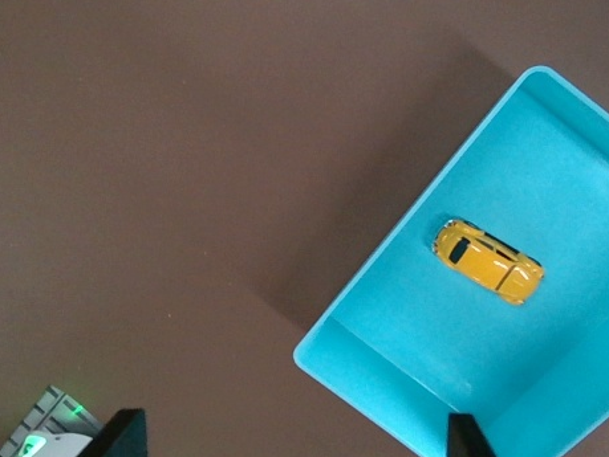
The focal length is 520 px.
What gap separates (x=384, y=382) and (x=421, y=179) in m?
0.208

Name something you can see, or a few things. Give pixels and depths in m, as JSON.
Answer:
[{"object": "car", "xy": [487, 260], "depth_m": 0.463}, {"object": "bin", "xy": [398, 409], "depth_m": 0.487}]

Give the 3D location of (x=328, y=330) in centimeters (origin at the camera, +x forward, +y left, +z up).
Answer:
(52.9, -2.5, -10.6)

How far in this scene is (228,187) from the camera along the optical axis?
54.7cm

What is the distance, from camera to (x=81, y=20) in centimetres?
53.7

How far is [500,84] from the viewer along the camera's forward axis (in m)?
0.456

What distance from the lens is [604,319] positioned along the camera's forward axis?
47.3cm

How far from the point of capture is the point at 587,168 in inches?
17.95

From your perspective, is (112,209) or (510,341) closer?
(510,341)

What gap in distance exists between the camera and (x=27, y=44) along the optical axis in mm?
558

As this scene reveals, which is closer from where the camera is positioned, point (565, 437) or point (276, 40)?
point (565, 437)

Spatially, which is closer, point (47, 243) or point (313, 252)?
point (313, 252)

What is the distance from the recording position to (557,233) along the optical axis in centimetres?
47.6

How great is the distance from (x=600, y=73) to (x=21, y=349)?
28.57 inches

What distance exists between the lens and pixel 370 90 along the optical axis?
48.6 centimetres

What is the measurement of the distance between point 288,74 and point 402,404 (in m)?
0.343

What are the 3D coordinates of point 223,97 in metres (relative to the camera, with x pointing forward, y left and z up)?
(0.522, 0.080, 0.131)

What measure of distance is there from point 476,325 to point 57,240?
48.3cm
